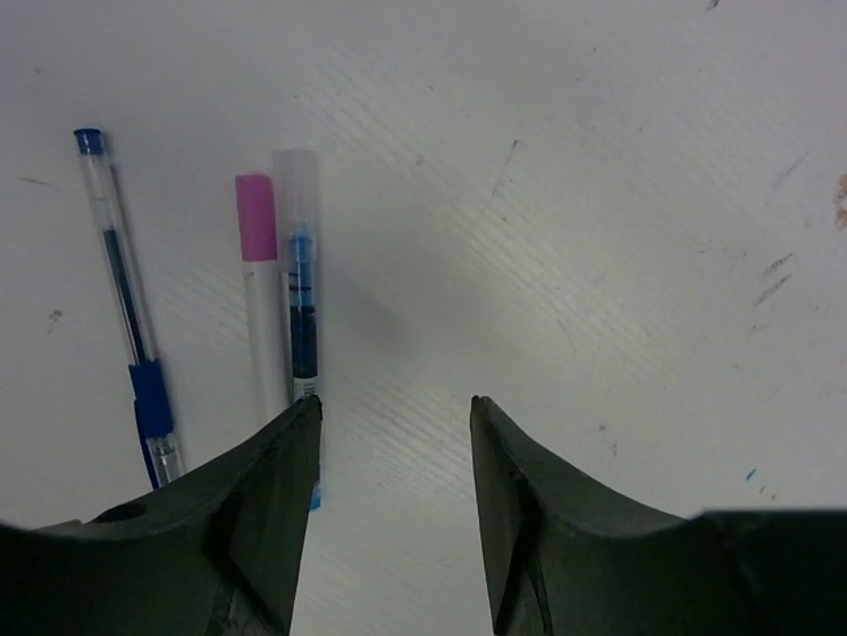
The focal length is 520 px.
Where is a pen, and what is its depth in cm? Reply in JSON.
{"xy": [254, 191], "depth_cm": 18.5}
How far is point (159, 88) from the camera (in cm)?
17.9
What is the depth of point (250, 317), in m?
0.198
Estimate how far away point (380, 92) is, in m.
0.185
